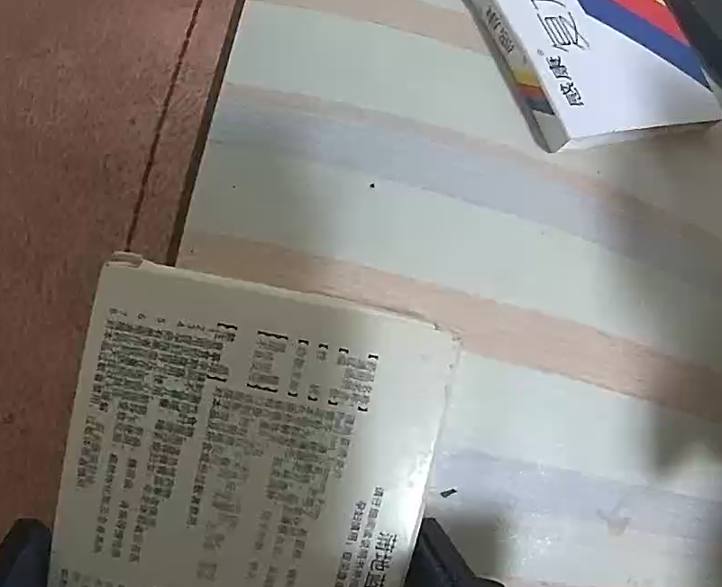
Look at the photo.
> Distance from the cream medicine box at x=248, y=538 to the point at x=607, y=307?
0.125 m.
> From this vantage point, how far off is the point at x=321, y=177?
0.152 m.
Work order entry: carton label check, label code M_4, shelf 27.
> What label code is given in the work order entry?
The label code is M_4.
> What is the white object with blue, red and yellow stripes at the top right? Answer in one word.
Box
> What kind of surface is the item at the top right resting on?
A pale surface with coloured stripes
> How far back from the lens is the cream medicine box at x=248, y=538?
0.096 m.
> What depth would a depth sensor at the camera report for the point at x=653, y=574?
0.153 m.
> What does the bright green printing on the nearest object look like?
The printing is dark, not bright green.
